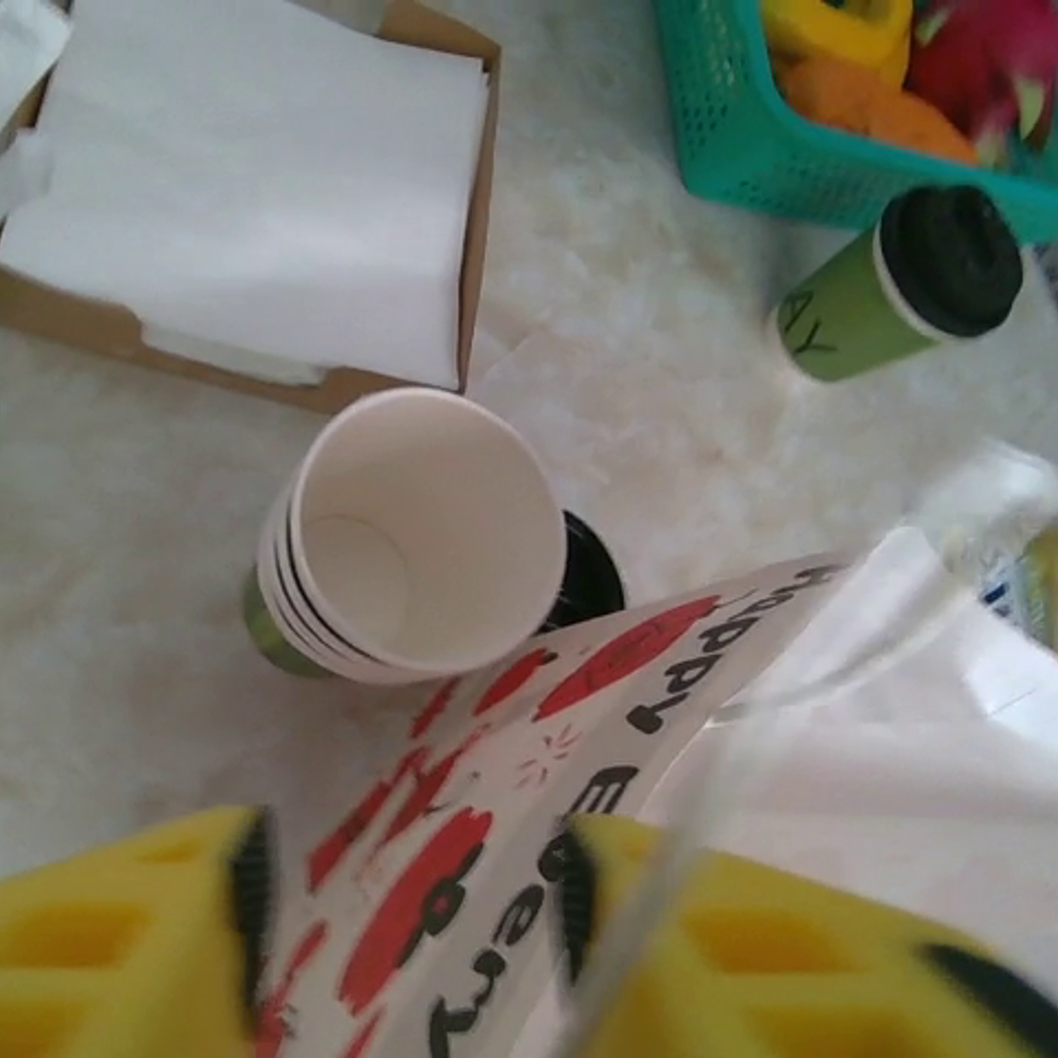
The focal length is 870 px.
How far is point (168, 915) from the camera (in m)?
0.068
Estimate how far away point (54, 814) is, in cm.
34.6
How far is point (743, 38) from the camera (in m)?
0.455
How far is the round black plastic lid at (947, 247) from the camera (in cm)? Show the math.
Real span ≈ 8.5 cm
Opposite edges: (918, 188), (989, 332)
Span in the image = √((989 − 918)² + (332 − 188)²) = 161 px
Depth = focal length × real span / span in the image = 870 × 8.5 / 161 = 45.9 cm
